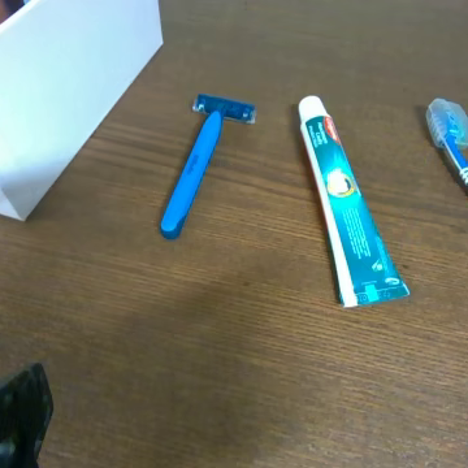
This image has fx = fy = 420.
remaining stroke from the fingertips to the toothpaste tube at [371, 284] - 115mm
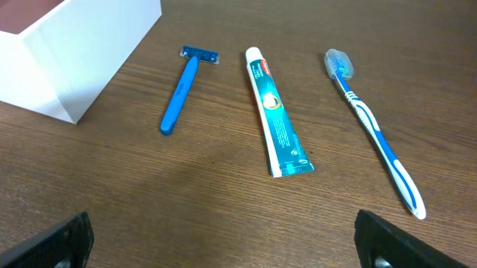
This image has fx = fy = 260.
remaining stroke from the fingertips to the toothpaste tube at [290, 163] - 114mm
